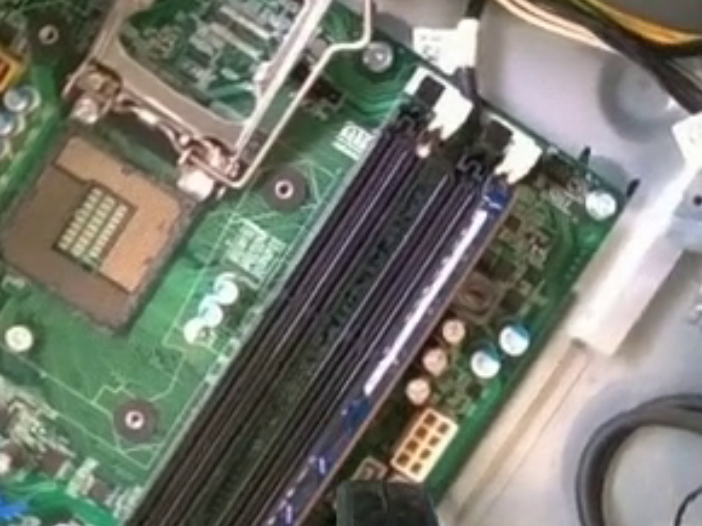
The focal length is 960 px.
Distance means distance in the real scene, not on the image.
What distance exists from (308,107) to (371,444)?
0.091 m

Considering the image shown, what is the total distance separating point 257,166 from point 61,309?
0.216 feet

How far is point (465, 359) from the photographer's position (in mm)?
260

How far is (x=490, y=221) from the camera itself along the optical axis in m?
0.232

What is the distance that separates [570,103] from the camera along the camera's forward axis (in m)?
0.267

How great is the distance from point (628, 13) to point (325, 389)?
0.426 feet

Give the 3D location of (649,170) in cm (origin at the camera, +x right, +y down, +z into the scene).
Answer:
(8.4, -2.6, 27.1)

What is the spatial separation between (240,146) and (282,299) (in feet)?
0.137

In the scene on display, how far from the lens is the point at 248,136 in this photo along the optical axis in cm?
24.0

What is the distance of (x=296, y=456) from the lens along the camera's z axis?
25.8 centimetres

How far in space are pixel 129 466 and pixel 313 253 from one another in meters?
0.078

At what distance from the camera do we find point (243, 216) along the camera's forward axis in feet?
0.842

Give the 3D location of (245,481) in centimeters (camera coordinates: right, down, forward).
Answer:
(-2.8, 5.8, 25.9)

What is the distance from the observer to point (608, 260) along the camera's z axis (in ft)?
0.889

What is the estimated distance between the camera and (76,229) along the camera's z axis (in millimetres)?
254

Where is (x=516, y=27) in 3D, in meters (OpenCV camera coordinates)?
(0.046, -0.065, 0.263)

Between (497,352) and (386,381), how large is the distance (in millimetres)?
38

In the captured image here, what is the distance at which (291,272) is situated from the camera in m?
0.252
